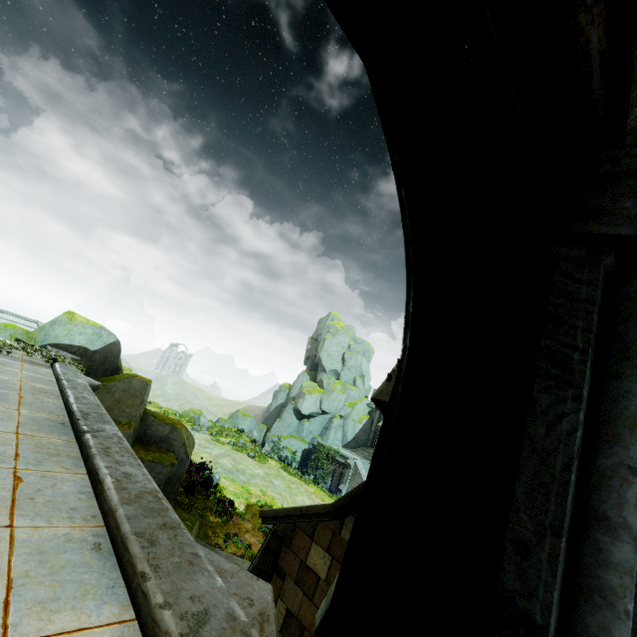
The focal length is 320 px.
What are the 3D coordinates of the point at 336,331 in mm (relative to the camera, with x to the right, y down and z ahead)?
(2654, 1937, 45906)

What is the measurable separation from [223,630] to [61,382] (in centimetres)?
825

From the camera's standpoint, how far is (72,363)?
10125 millimetres

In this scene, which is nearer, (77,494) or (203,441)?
(77,494)

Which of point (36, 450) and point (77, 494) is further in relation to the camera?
point (36, 450)

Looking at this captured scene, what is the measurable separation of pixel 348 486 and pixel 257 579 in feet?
101

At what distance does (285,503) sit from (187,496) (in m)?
9.15

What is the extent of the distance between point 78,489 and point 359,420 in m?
37.4

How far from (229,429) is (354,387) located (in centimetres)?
1624

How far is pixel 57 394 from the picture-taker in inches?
301

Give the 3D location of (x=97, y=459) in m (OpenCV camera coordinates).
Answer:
(-3.00, 1.91, 4.31)

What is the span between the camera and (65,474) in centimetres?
411

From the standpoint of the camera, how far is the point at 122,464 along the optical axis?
14.6 feet

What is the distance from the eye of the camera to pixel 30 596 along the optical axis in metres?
2.26

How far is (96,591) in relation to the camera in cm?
250

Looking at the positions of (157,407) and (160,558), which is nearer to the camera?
(160,558)

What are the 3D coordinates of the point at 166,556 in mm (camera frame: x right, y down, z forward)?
(-1352, 2124, 2838)

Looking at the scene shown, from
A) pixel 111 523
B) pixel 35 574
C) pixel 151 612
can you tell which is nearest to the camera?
pixel 151 612

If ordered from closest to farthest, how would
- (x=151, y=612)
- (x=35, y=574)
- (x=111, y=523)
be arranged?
(x=151, y=612), (x=35, y=574), (x=111, y=523)

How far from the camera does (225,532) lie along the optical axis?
53.9 ft

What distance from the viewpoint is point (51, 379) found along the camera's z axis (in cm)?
891

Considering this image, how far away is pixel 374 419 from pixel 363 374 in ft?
20.5

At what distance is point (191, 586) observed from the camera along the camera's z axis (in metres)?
2.58
